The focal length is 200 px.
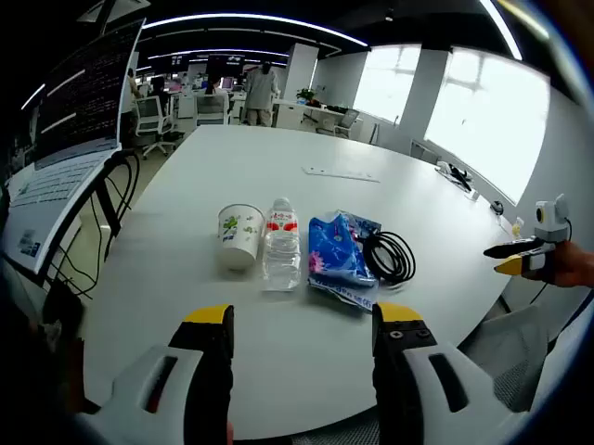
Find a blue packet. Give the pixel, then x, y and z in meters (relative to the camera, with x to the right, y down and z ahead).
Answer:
[338,260], at (0.051, 0.059, 0.278)

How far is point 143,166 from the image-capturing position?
184.0 cm

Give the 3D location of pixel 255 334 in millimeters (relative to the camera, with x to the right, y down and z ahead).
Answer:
(-57, 136, 202)

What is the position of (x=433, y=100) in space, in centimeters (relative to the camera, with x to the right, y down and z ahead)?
(202.8, -186.1, 209.0)

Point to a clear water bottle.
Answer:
(282, 247)

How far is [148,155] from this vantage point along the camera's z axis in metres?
2.095

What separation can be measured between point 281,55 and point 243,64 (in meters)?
3.273

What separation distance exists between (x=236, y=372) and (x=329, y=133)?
3.430 meters

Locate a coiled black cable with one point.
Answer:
(391, 255)

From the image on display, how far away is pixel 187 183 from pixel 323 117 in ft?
12.407

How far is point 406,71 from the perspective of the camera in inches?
97.45

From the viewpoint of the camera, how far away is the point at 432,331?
23.1 centimetres

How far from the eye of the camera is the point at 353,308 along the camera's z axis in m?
0.256

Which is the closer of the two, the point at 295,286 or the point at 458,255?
the point at 295,286

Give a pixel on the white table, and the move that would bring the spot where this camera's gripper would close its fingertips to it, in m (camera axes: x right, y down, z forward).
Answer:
[279,157], offset (-0.078, -0.272, 0.530)

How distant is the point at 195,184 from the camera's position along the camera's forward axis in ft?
1.381

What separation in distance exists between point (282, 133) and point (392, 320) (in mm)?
1027

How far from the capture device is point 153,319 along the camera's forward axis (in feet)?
0.560

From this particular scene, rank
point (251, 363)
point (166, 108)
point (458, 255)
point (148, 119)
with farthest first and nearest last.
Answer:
point (166, 108), point (148, 119), point (458, 255), point (251, 363)

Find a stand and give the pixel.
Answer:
(107, 208)

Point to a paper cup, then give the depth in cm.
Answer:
(239, 237), 24.2 cm

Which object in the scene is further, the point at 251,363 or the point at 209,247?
the point at 209,247

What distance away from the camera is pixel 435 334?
22.7cm
